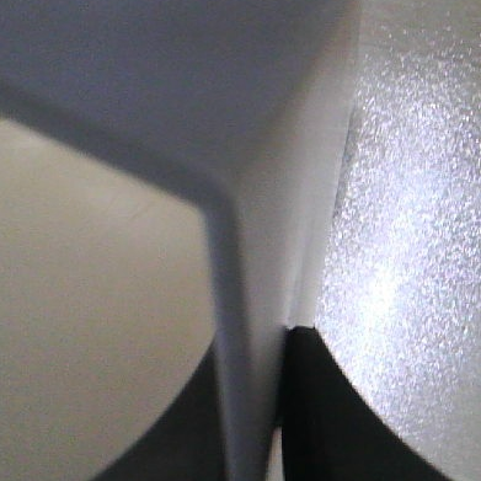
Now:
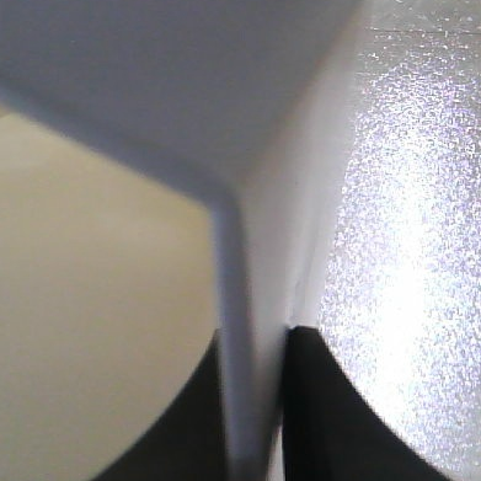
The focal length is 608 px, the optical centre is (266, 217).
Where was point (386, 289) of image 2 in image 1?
[414, 190]
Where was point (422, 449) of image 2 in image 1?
[423, 350]
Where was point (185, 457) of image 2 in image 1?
on the gripper
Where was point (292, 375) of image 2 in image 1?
on the gripper
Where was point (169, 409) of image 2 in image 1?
on the gripper
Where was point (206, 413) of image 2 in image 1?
on the gripper
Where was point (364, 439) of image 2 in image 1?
on the gripper
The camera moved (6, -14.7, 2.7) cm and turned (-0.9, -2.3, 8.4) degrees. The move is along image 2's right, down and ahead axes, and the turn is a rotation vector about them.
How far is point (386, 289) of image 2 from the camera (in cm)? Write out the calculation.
In image 1: (414, 190)
Lens distortion: small
With the camera's turn undone = (414, 190) rotated by (0.9, 2.3, -8.4) degrees = (434, 157)
Shift in y = 157 - 289 = -132 px
Pixels from centre = 157 - 217 = -60 px
Depth = (focal length · move down - pixels from centre · move ahead) / shift = (608 · (-14.7) - (-60) · 2.7) / (-132) = (-8937.6 - (-162)) / (-132) = -8775.6 / (-132) = 66.5 cm
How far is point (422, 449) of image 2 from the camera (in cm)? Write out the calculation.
In image 1: (423, 350)
Lens distortion: small
With the camera's turn undone = (423, 350) rotated by (0.9, 2.3, -8.4) degrees = (466, 315)
Shift in y = 315 - 449 = -134 px
Pixels from centre = 315 - 217 = 98 px
Depth = (focal length · move down - pixels from centre · move ahead) / shift = (608 · (-14.7) - 98 · 2.7) / (-134) = (-8937.6 - 264.6) / (-134) = -9202.2 / (-134) = 68.7 cm
